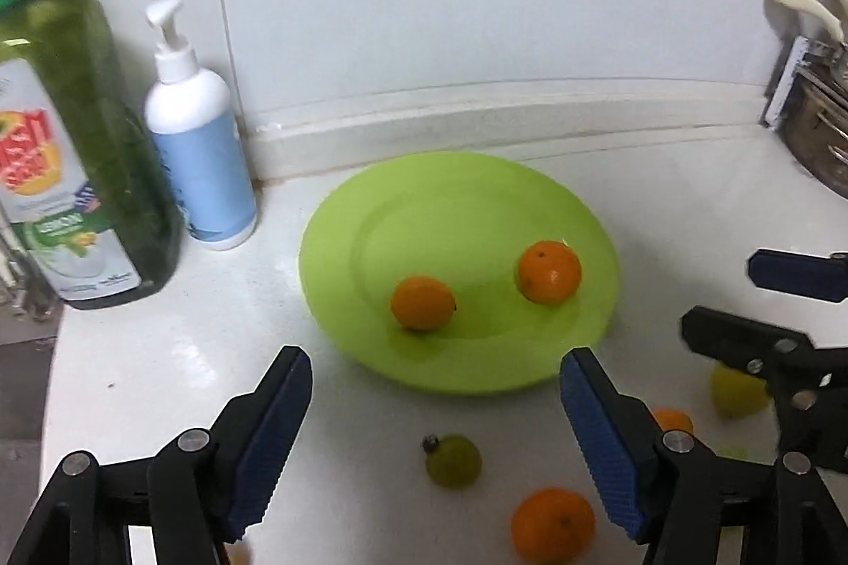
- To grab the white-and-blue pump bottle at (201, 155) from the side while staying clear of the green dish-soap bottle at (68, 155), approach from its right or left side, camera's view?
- right
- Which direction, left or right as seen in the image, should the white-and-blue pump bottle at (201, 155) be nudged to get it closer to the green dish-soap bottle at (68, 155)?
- left
